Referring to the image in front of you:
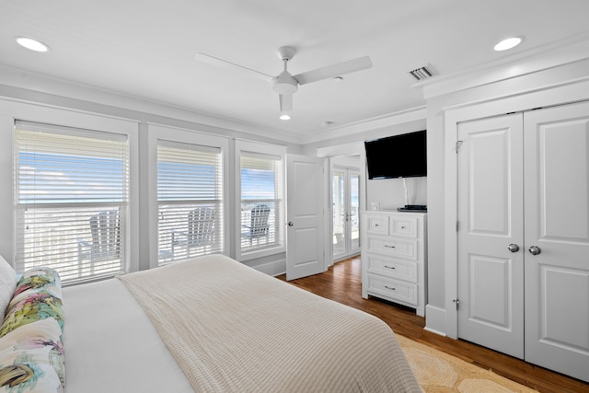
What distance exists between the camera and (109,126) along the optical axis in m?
2.81

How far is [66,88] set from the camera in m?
2.54

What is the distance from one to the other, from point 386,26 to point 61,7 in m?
2.02

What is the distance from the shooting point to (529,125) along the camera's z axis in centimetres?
212

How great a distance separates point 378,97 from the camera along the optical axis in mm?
2988

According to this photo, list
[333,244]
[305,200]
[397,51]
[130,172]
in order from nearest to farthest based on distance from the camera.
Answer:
[397,51]
[130,172]
[305,200]
[333,244]

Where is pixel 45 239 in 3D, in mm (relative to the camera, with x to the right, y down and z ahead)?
(-2379, 413, 2486)

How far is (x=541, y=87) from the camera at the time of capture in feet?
6.72

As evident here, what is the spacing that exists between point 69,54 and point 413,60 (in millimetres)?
2777

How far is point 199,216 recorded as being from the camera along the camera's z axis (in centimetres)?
355

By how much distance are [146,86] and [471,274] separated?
3673 millimetres

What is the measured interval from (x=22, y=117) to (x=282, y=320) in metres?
2.94

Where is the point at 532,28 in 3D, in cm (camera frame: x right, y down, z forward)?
(160, -113, 175)

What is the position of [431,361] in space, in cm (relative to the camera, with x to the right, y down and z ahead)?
(113, 137, 216)

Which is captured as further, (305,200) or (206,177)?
(305,200)

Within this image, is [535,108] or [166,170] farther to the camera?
[166,170]

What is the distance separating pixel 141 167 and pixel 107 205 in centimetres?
54

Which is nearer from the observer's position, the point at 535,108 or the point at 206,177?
the point at 535,108

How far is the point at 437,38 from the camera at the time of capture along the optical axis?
1860 mm

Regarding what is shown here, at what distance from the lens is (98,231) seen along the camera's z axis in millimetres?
2785

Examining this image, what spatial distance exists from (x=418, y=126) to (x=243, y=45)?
8.22 ft

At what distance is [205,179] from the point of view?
3.63 m

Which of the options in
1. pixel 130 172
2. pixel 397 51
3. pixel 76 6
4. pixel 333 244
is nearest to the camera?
pixel 76 6
